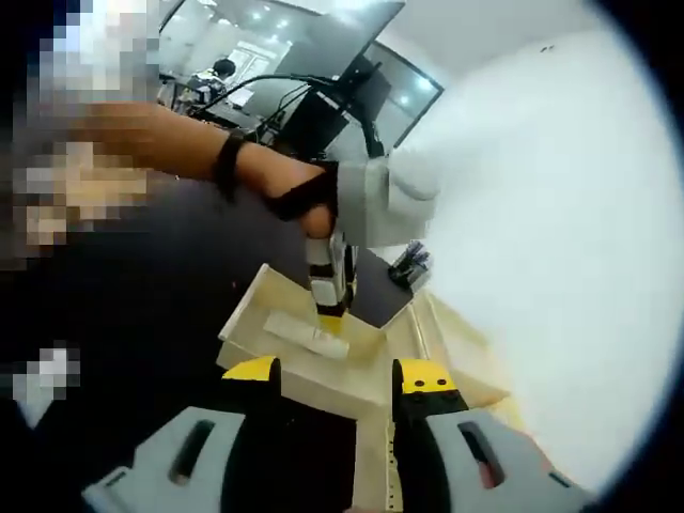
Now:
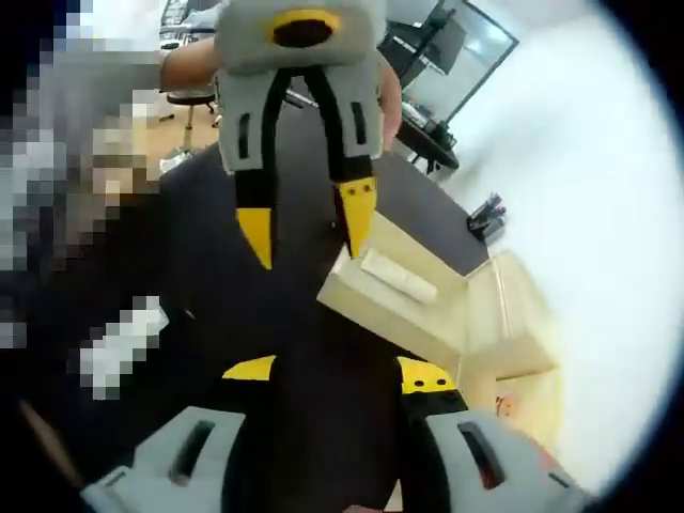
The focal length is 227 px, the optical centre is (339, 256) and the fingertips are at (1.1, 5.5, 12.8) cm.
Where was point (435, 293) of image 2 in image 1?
[348, 348]
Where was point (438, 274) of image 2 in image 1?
[349, 328]
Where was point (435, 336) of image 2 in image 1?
[350, 393]
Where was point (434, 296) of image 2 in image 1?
[347, 352]
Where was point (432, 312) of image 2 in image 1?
[346, 369]
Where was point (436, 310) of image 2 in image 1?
[351, 366]
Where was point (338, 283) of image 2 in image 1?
[230, 346]
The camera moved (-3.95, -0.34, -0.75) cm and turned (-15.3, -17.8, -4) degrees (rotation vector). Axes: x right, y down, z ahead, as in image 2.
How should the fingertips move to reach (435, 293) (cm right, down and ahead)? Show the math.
Match in image 1: (348, 348)
Lens distortion: too large to triangulate
Depth ~ 29.9 cm
Right of the camera ~ 13.7 cm
Down from the camera ~ 5.3 cm
From the fingertips = (right, down, depth) - fingertips = (13.7, 5.3, 29.9) - (1.1, 5.5, 12.8) = (12.6, -0.2, 17.1) cm
Would closing now pinch that exact spot? no
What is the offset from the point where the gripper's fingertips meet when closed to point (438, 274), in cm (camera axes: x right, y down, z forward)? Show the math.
Match in image 1: (349, 328)
Lens distortion: too large to triangulate
Depth ~ 31.0 cm
Right of the camera ~ 14.6 cm
Down from the camera ~ 2.6 cm
From the fingertips = (right, down, depth) - fingertips = (14.6, 2.6, 31.0) - (1.1, 5.5, 12.8) = (13.5, -2.9, 18.2) cm
Would closing now pinch that exact spot? no
